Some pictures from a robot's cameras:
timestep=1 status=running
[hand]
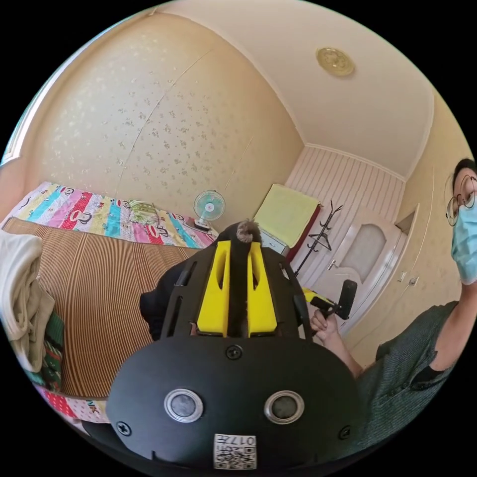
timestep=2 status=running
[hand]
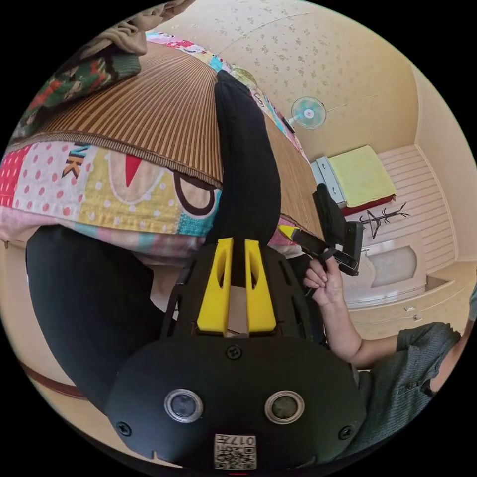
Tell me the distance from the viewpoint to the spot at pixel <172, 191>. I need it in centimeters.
17 centimetres
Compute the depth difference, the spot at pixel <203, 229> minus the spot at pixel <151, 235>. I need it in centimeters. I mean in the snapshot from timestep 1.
73 centimetres
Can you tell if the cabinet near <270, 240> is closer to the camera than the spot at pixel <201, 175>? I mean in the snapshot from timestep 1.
no
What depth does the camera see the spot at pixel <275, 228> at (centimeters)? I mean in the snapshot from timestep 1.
254 centimetres
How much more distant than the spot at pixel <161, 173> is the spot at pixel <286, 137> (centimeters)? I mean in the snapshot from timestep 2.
81 centimetres
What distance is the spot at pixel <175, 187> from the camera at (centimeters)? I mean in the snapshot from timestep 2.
17 centimetres
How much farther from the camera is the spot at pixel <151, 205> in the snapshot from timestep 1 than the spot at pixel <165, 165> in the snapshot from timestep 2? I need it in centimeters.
131 centimetres
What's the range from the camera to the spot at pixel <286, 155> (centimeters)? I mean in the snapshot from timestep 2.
70 centimetres
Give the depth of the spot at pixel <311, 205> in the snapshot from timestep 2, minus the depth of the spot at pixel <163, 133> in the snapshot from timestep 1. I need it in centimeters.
-37 centimetres
